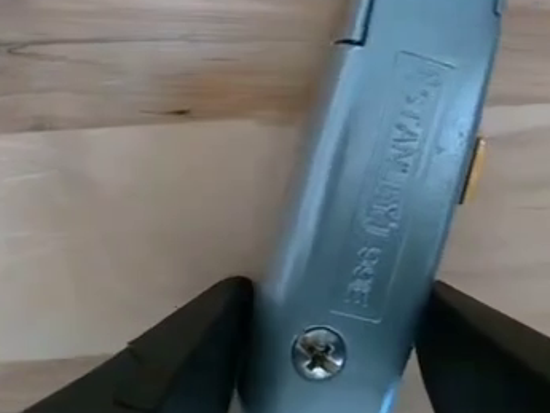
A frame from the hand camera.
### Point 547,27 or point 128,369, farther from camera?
Point 547,27.

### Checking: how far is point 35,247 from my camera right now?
Roughly 9.2cm.

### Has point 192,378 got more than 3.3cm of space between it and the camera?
Yes.

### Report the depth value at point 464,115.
Roughly 8.7cm.

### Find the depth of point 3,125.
Roughly 8.5cm.

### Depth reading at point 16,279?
Roughly 9.2cm.

